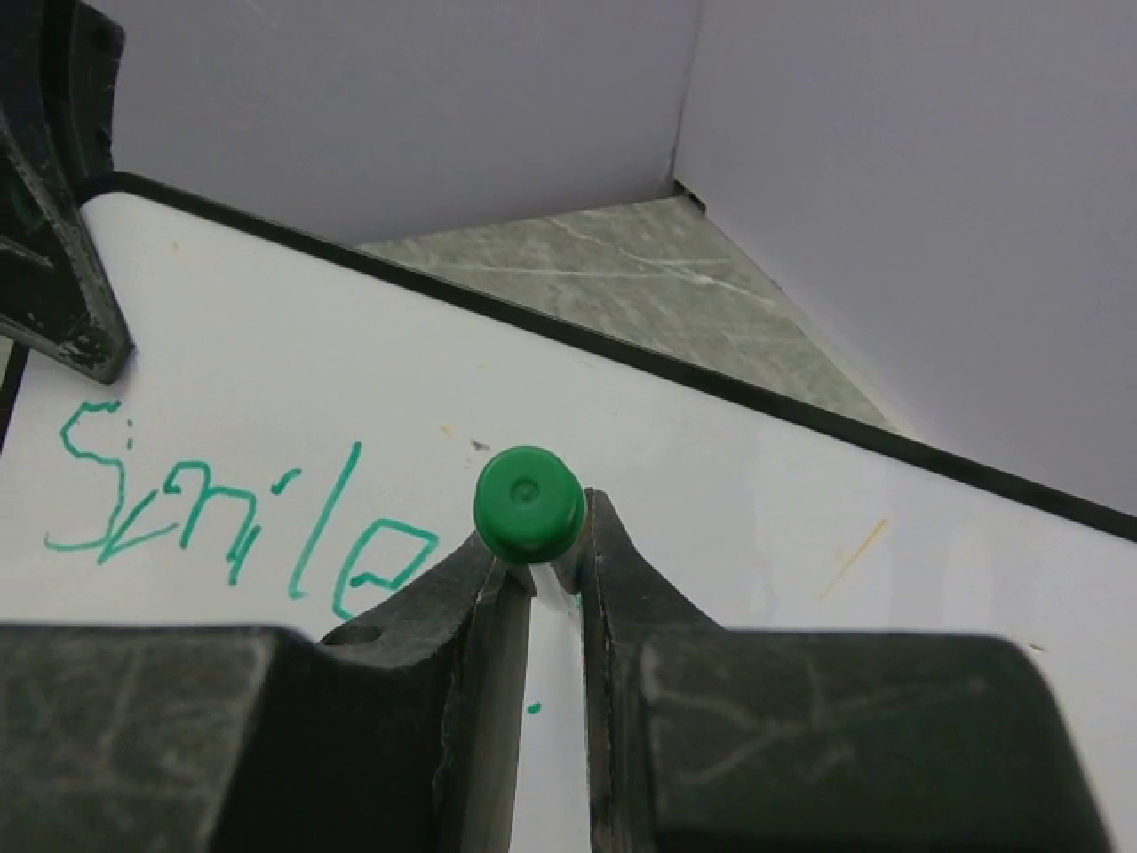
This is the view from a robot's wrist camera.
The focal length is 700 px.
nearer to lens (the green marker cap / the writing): green marker cap
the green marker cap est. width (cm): 1.5
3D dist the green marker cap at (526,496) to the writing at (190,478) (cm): 16.1
